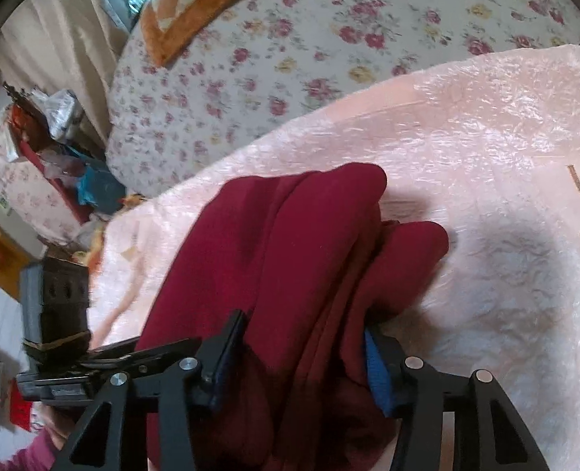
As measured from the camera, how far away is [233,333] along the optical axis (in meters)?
0.096

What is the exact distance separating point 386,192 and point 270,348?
0.185 m

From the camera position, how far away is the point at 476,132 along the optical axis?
169 mm

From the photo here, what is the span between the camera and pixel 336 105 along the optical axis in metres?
0.233

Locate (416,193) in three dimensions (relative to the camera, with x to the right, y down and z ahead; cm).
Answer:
(11.3, -3.9, 20.1)

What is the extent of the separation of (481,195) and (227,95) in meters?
0.357

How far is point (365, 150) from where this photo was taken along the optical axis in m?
0.238

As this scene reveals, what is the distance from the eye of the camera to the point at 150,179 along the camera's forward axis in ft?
1.830

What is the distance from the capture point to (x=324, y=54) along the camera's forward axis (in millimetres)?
234

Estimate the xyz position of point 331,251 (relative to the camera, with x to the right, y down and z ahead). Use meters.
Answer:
(0.018, 0.007, 0.108)

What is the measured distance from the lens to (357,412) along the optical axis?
0.087 metres

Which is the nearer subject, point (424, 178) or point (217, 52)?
point (424, 178)

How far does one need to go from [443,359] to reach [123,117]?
0.801 meters

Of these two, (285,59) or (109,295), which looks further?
(109,295)

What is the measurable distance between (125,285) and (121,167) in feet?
1.495

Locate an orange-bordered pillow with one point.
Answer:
(181, 12)

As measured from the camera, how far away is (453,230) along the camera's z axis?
15.6 centimetres

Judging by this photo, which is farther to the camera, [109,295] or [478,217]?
[109,295]
